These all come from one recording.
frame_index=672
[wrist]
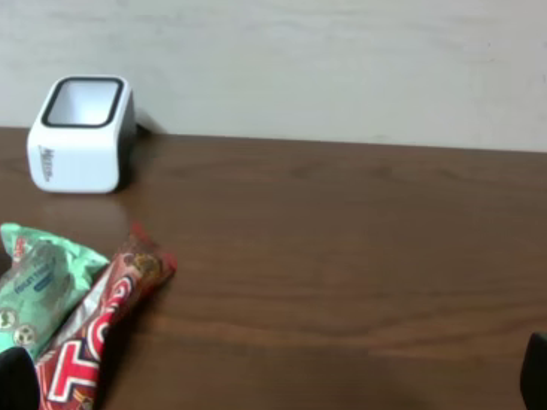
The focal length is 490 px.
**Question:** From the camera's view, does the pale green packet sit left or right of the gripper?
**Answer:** left

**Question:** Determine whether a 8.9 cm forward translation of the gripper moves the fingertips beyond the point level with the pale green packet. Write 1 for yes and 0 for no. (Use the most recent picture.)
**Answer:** 0

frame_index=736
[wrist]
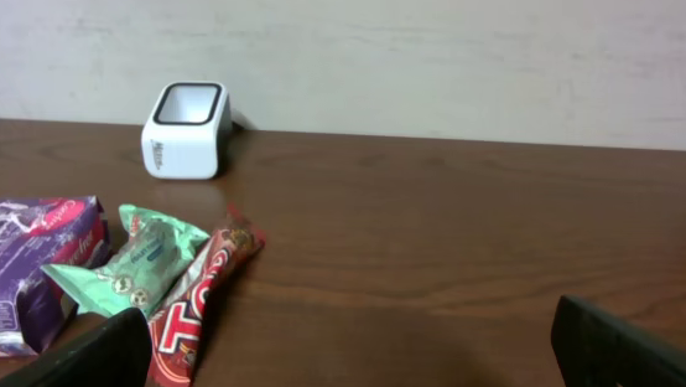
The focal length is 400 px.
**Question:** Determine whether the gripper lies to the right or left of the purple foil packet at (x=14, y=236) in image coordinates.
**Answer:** right

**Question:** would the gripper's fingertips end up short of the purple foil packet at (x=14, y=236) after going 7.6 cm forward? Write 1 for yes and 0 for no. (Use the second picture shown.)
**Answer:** 1

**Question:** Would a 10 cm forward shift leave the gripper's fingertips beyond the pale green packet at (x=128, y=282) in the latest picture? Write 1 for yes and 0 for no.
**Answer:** 0

